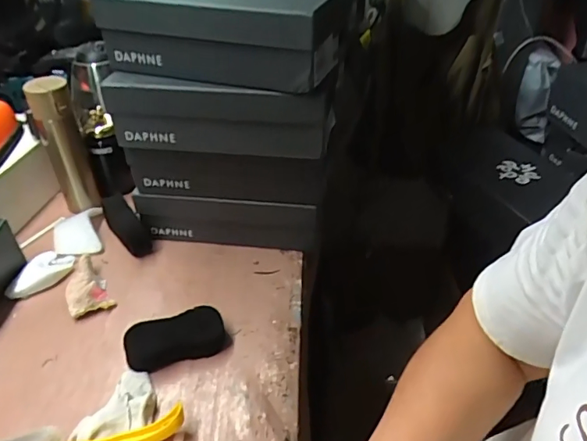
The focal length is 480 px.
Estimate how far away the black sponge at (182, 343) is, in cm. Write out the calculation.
Endpoints: (125, 353), (224, 325)
Real span ≈ 13.6 cm
Span in pixels = √((224 - 125)² + (353 - 325)²) = 103 px
Depth = focal length · real span / span in pixels = 480 · 13.6 / 103 = 63.4 cm
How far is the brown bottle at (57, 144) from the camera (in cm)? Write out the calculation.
Endpoints: (41, 76), (86, 210)
Real span ≈ 24.0 cm
Span in pixels = √((86 - 41)² + (210 - 76)²) = 141 px
Depth = focal length · real span / span in pixels = 480 · 24.0 / 141 = 81.7 cm
